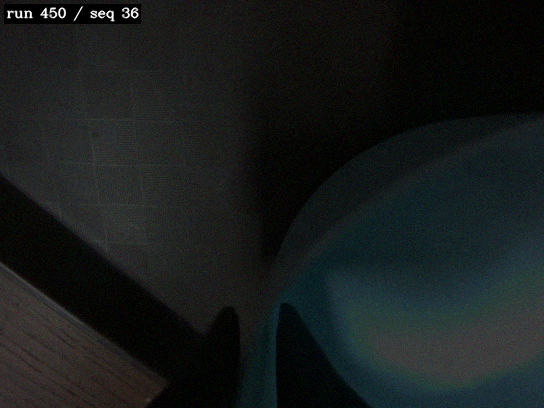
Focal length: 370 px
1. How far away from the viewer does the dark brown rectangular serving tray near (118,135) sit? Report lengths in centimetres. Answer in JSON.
{"estimate_cm": 9.8}
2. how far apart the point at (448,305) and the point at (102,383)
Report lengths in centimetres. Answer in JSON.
{"estimate_cm": 12.8}
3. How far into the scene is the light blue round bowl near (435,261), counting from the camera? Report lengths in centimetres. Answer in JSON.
{"estimate_cm": 11.1}
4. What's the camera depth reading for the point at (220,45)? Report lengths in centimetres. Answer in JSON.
{"estimate_cm": 9.0}
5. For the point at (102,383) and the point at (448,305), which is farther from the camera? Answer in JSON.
{"estimate": "point at (102,383)"}
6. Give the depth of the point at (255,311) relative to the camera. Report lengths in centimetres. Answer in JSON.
{"estimate_cm": 12.3}
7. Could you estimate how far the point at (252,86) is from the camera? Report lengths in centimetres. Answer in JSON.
{"estimate_cm": 9.4}
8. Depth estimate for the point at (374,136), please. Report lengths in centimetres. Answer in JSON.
{"estimate_cm": 10.1}
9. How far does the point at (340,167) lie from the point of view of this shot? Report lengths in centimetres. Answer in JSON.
{"estimate_cm": 10.4}
